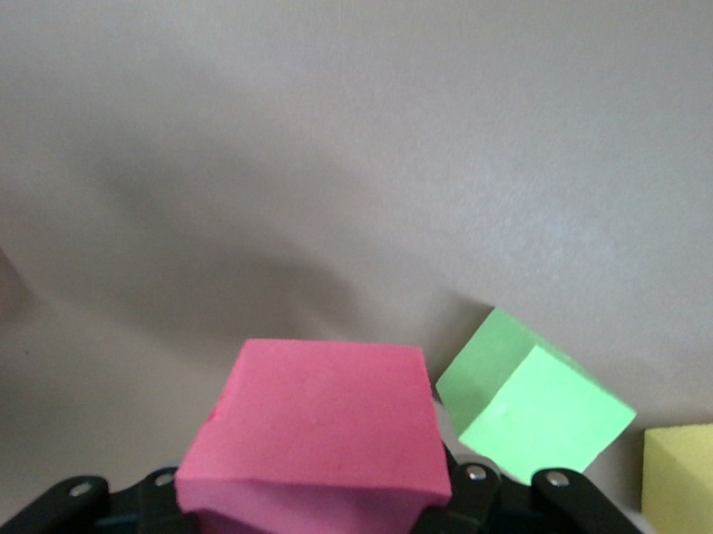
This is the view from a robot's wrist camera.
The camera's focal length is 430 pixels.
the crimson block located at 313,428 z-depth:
10.7 cm
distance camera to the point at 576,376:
19.2 cm
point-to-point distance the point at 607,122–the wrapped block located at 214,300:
No wrapped block in view
